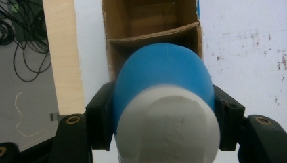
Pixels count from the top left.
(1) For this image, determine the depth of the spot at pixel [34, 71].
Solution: About 104.4 cm.
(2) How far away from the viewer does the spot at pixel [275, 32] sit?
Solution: The spot at pixel [275, 32] sits about 28.5 cm away.
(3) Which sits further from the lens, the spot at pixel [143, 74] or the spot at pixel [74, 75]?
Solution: The spot at pixel [74, 75] is more distant.
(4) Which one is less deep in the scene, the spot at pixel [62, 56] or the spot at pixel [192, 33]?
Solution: The spot at pixel [192, 33] is nearer the lens.
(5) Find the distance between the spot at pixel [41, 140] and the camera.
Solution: It's 110.3 cm away.
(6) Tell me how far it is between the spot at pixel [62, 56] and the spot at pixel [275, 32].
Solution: Looks like 45.3 cm.
